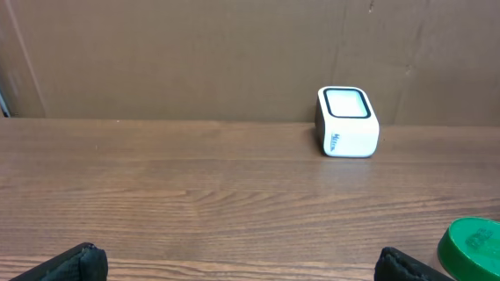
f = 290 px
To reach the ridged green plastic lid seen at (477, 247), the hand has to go right.
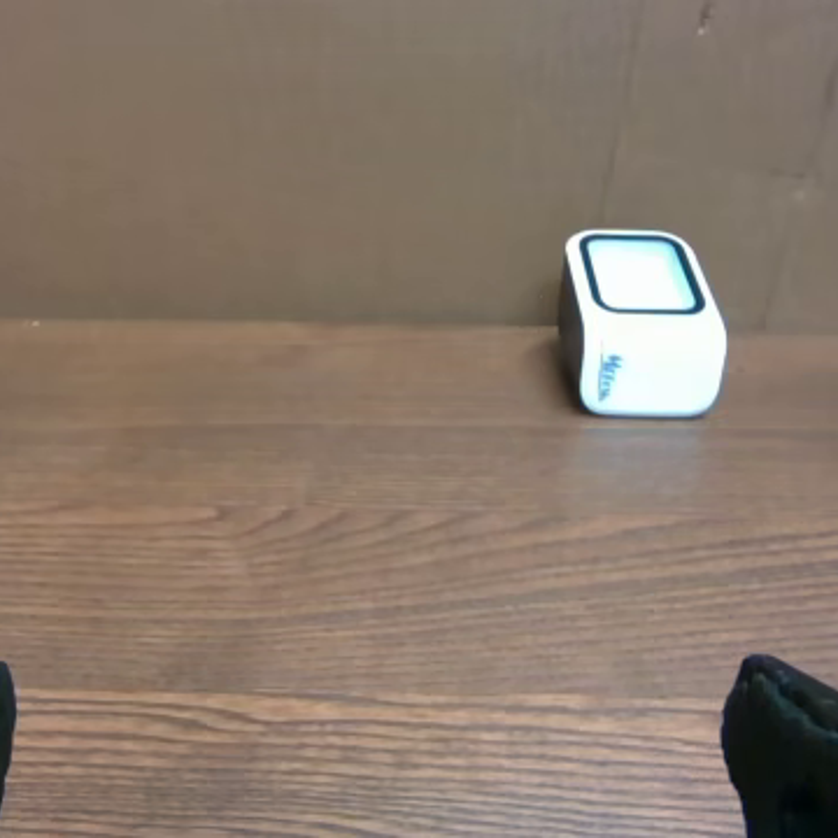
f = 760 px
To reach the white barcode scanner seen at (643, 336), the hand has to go right.
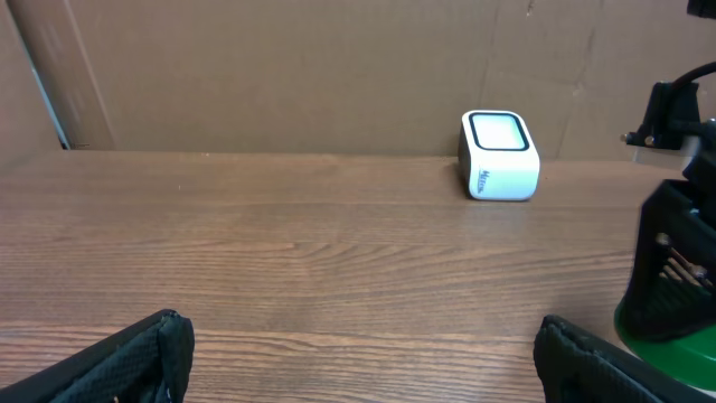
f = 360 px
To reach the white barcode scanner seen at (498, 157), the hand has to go right.
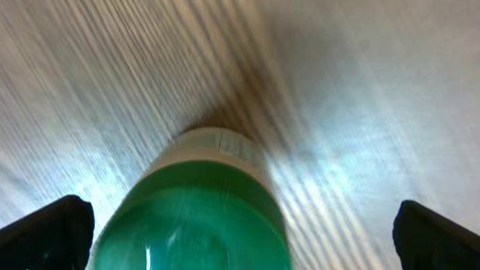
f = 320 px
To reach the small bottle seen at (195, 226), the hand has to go left.
